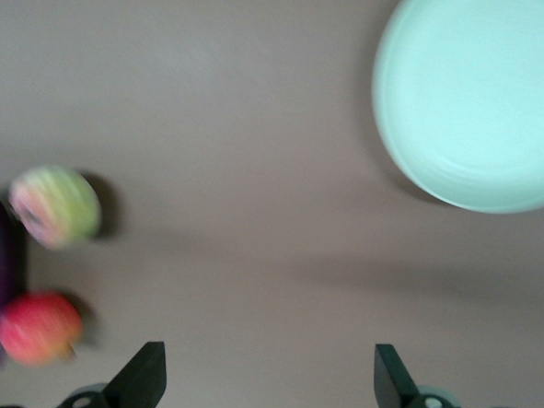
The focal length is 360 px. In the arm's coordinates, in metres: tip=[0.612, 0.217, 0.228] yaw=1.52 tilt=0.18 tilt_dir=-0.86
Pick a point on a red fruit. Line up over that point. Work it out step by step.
Red fruit: at (40, 322)
Where the gripper would land: (312, 226)
Offset right in the picture ≈ -0.310 m
Offset up in the picture ≈ -0.107 m
Picture right, in the arm's axes = (cos(yaw), sin(yaw)) = (cos(1.52), sin(1.52)) = (0.051, 0.999)
Picture up, in the arm's axes = (-sin(yaw), cos(yaw)) = (-0.999, 0.051)
Move = offset right × picture right + offset up × picture up = -0.310 × (0.051, 0.999) + (-0.107) × (-0.999, 0.051) = (0.091, -0.315) m
Goal = tip + move = (0.612, 0.217) + (0.091, -0.315) = (0.703, -0.098) m
Length of the move = √(0.091² + (-0.315)²) = 0.328 m
Lined up before the move (within 0.02 m)? 0.328 ≥ 0.02, so no
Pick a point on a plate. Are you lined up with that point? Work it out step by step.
Plate: at (481, 80)
Where the gripper would land: (312, 226)
Offset right in the picture ≈ 0.158 m
Offset up in the picture ≈ 0.143 m
Picture right, in the arm's axes = (cos(yaw), sin(yaw)) = (cos(1.52), sin(1.52)) = (0.051, 0.999)
Picture up, in the arm's axes = (-sin(yaw), cos(yaw)) = (-0.999, 0.051)
Move = offset right × picture right + offset up × picture up = 0.158 × (0.051, 0.999) + 0.143 × (-0.999, 0.051) = (-0.135, 0.165) m
Goal = tip + move = (0.612, 0.217) + (-0.135, 0.165) = (0.477, 0.382) m
Length of the move = √((-0.135)² + 0.165²) = 0.213 m
Lined up (within 0.02 m)? 0.213 ≥ 0.02, so no
